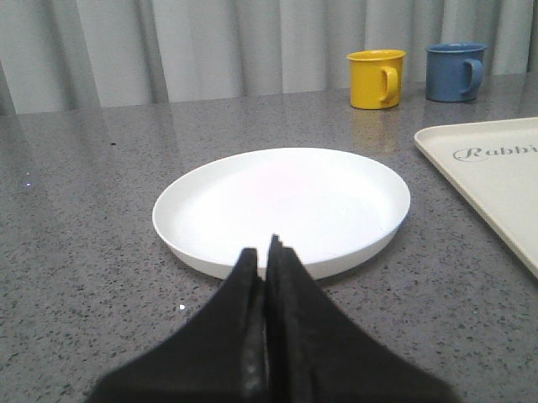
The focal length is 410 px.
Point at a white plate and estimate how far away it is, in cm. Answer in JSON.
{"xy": [334, 206], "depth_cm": 32.2}
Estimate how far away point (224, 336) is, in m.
0.07
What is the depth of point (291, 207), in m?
0.33
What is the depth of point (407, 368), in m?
0.06
